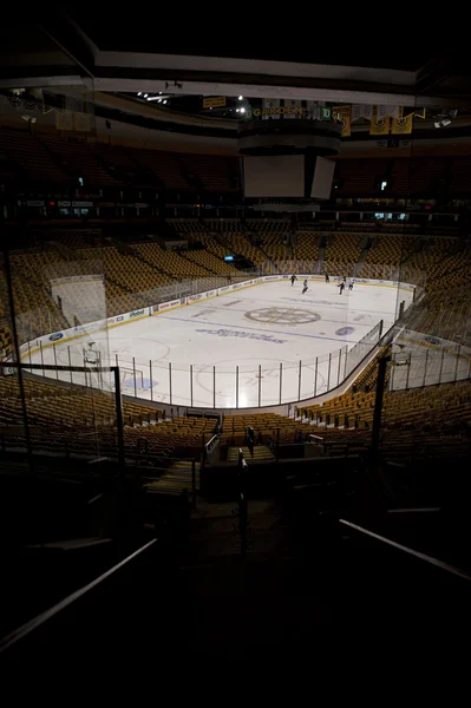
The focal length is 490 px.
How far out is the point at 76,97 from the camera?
2.97 metres

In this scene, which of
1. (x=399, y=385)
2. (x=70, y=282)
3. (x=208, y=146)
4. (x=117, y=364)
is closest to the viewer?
(x=70, y=282)

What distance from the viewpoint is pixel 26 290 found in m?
4.82

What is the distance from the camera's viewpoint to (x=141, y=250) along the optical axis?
111ft

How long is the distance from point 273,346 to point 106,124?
22.9m

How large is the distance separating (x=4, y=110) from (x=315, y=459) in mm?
4972

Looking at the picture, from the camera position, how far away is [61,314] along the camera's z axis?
8062 millimetres

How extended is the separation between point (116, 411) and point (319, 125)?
57.6ft

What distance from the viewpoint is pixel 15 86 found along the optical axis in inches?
100

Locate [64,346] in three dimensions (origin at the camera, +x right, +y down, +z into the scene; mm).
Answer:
(-3052, -137, 8727)

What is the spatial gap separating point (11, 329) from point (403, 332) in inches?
357

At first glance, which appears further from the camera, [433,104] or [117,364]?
[117,364]

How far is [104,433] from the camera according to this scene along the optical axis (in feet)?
15.3

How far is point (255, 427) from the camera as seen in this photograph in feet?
34.3

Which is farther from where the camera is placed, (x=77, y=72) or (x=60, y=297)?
(x=60, y=297)

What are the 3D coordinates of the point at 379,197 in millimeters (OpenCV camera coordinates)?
(12994, -14112, 44156)

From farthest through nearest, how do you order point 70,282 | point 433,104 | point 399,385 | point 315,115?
point 315,115 → point 399,385 → point 70,282 → point 433,104

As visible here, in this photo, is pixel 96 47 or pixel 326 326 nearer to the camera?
pixel 96 47

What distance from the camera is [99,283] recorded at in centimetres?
386

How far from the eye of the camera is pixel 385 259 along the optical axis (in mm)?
40781

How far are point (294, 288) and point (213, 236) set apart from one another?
433 inches

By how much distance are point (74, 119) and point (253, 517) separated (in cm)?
379

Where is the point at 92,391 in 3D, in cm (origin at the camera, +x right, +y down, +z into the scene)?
(-148, 39, 507)
